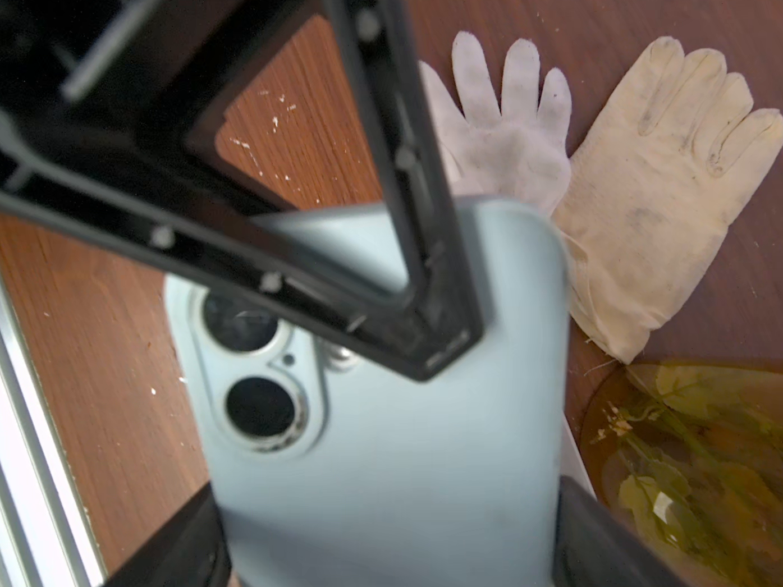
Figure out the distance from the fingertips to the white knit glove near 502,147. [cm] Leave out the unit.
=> 29
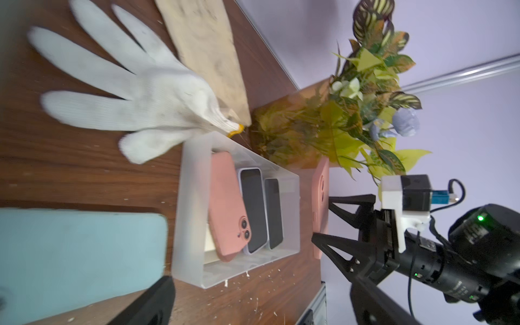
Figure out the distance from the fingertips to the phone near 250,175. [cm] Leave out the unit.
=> 27
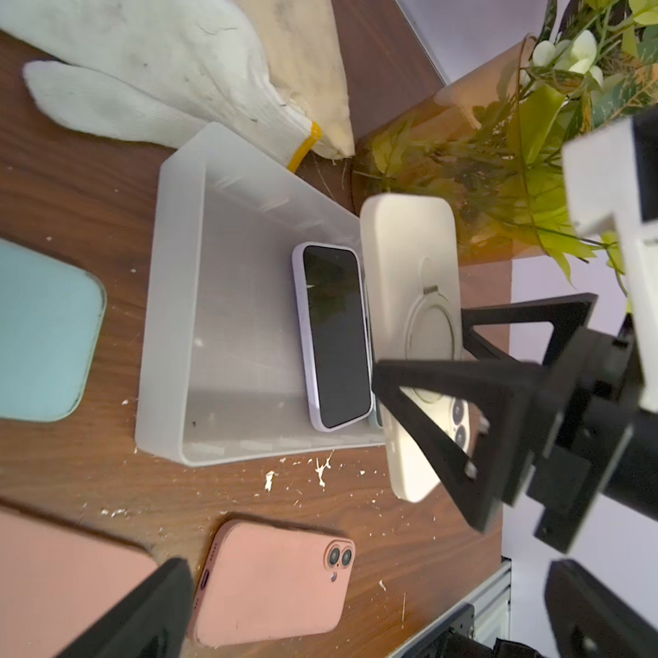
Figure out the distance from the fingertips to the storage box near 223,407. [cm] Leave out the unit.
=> 20
